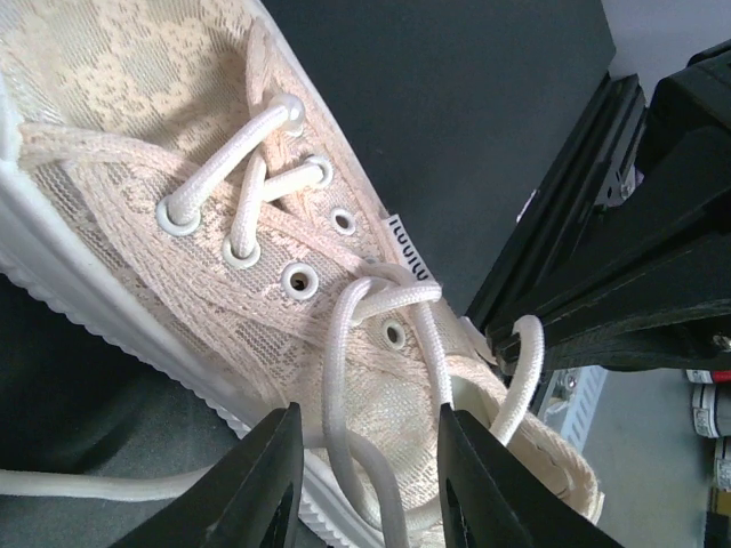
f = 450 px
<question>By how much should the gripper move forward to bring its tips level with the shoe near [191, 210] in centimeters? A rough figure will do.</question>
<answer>It's 2 centimetres.</answer>
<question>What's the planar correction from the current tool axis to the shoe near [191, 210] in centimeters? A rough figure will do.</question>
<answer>4 centimetres left and 4 centimetres up should do it.</answer>
